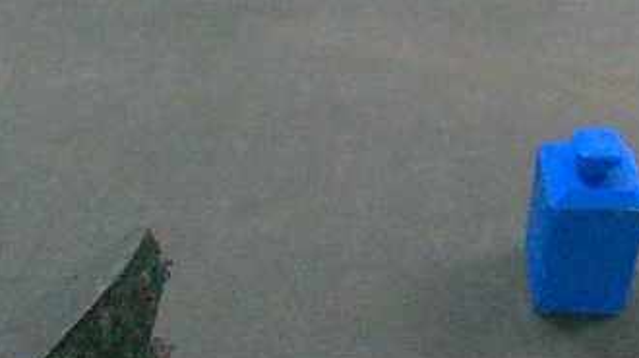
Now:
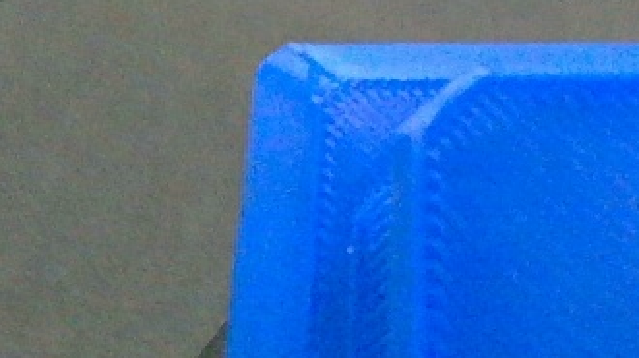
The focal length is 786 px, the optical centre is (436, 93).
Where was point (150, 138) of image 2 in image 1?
[295, 124]
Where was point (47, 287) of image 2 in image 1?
[262, 198]
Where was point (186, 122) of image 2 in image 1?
[315, 115]
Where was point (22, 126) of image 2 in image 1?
[209, 123]
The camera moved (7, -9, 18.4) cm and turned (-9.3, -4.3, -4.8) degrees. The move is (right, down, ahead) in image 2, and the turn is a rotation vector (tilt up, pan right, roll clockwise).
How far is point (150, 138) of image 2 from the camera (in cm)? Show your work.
Match in image 1: (295, 124)
Lens distortion: small
With the camera's turn undone = (295, 124) rotated by (9.3, 4.3, 4.8) degrees = (358, -13)
Shift in x = 358 − 150 = 208 px
Pixels from centre = 358 − 436 = -78 px
Depth = (focal length × move right − pixels from centre × move ahead) ÷ shift = (786 × 7 − (-78) × 18.4) ÷ 208 = (5502 − (-1435.2)) ÷ 208 = 6937.2 ÷ 208 = 33.4 cm
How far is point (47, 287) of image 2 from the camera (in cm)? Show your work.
Match in image 1: (262, 198)
Lens distortion: small
With the camera's turn undone = (262, 198) rotated by (9.3, 4.3, 4.8) degrees = (321, 57)
Shift in x = 321 − 47 = 274 px
Pixels from centre = 321 − 436 = -115 px
Depth = (focal length × move right − pixels from centre × move ahead) ÷ shift = (786 × 7 − (-115) × 18.4) ÷ 274 = (5502 − (-2116)) ÷ 274 = 7618 ÷ 274 = 27.8 cm
